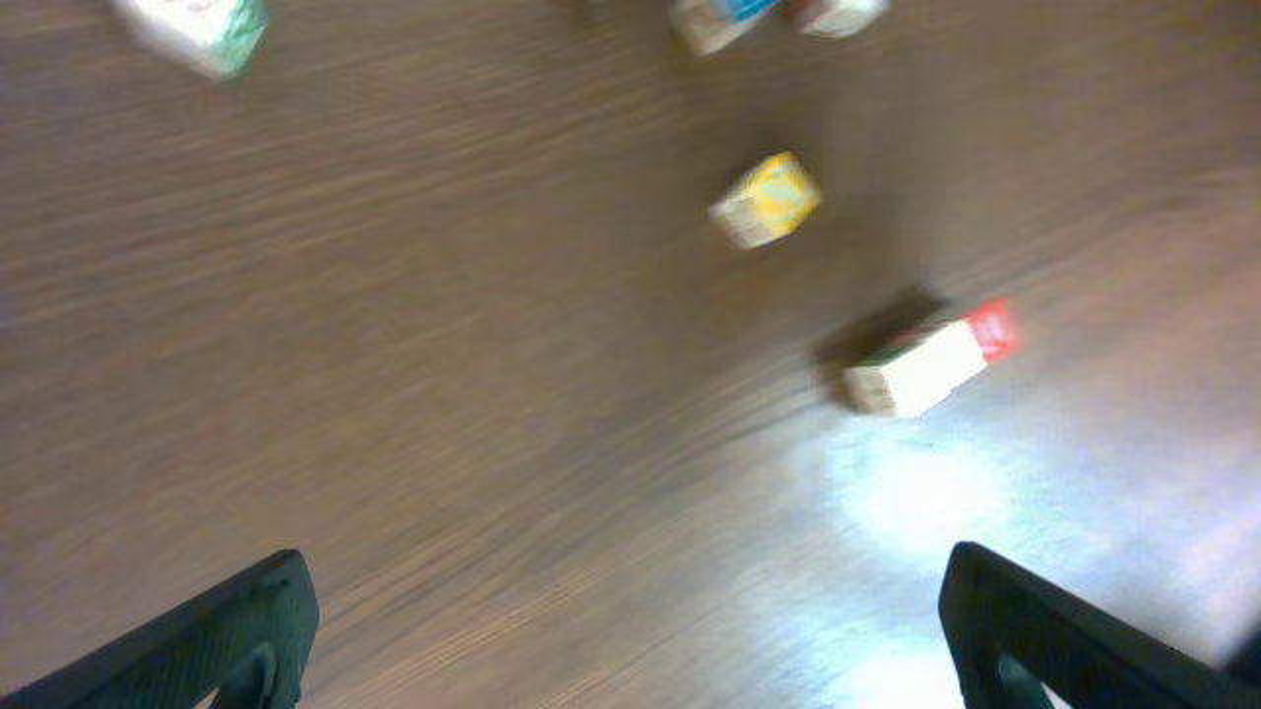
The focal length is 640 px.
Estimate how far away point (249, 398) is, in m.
0.254
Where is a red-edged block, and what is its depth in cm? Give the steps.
Pixel: (992, 323)
Edges: (984, 306), (1006, 355)
Size in the image = √((1006 − 984)² + (355 − 306)²) = 54 px
Physical size ≈ 3.1 cm
Depth = focal length × physical size ÷ size in the image = 640 × 3.1 ÷ 54 = 36.7 cm
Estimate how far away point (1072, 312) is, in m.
0.424
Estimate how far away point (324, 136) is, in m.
0.271
